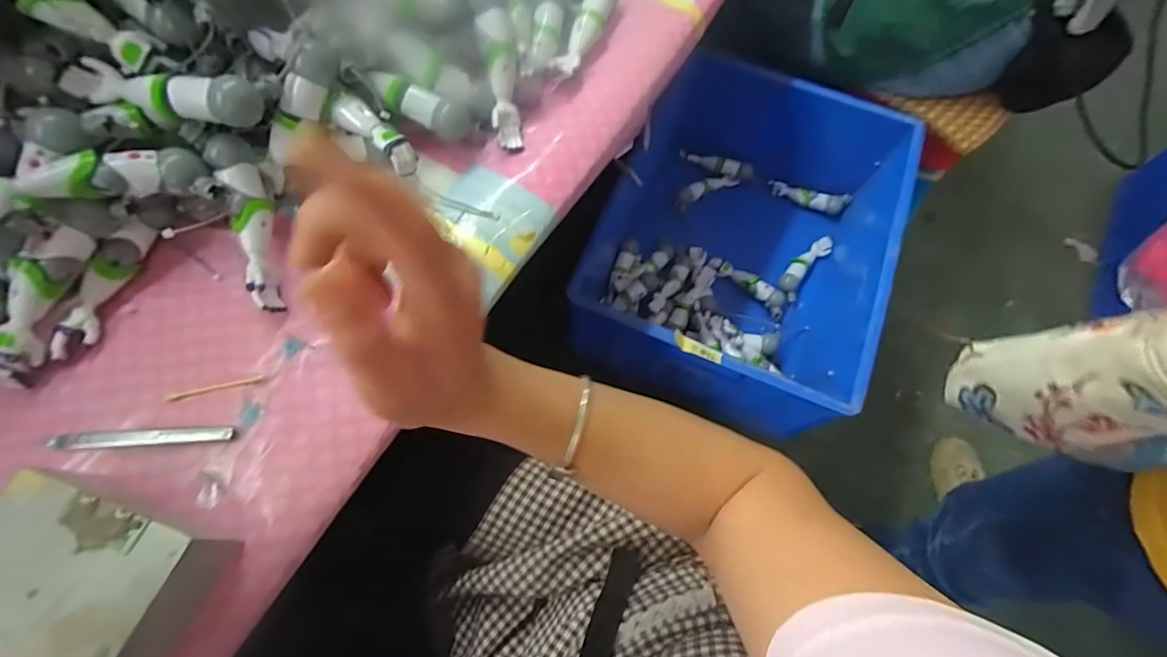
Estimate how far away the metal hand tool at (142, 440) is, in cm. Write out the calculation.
Edge pixels: (47, 442), (238, 434)
Physical span parallel to the image plane ~ 14.0 cm
Apparent span = sqrt((238 - 47)**2 + (442 - 434)**2) = 191 px
Focal length ~ 520 px
Depth = focal length * physical span / apparent span = 520 * 14.0 / 191 = 38.1 cm
